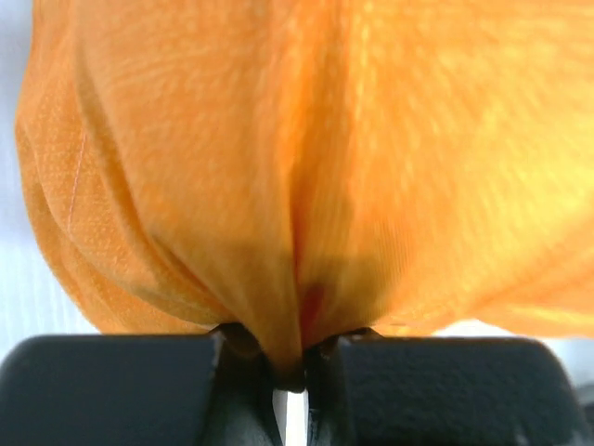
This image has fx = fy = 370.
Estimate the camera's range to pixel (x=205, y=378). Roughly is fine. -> roughly 4 centimeters
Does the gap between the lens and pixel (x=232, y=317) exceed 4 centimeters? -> yes
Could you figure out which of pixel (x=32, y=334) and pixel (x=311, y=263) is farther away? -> pixel (x=32, y=334)
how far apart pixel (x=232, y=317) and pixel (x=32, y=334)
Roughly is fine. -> roughly 16 centimeters
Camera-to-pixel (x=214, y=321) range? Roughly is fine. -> roughly 9 centimeters
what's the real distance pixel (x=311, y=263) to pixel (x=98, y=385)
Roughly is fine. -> roughly 6 centimeters
